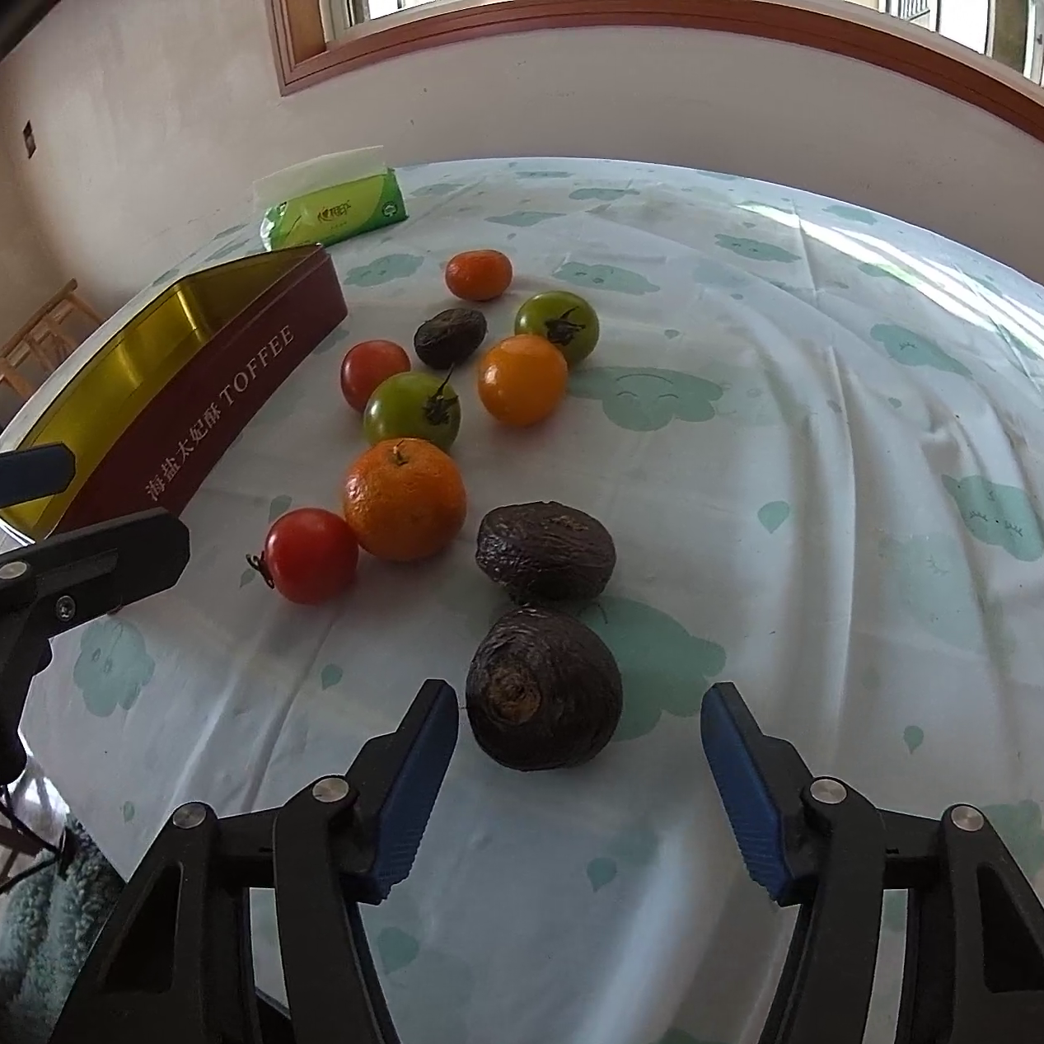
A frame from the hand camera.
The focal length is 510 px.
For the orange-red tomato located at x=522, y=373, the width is 3.3 cm.
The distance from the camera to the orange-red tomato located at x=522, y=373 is 17.8 cm.
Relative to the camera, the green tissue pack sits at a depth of 32.9 cm.
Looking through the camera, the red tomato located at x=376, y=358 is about 19.2 cm away.
